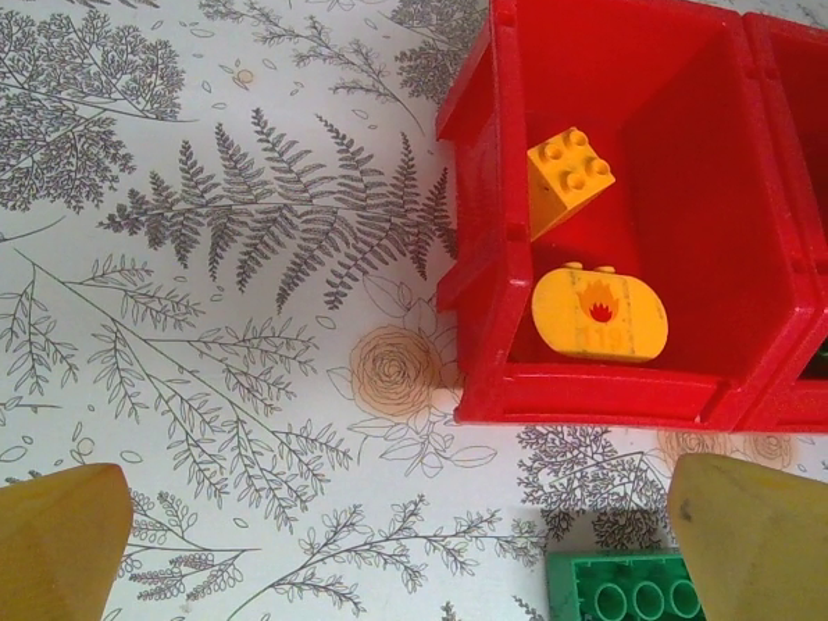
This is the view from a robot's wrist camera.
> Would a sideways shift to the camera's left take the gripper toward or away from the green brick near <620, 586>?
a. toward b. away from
b
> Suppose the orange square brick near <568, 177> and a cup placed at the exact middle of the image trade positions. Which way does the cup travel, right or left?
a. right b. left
a
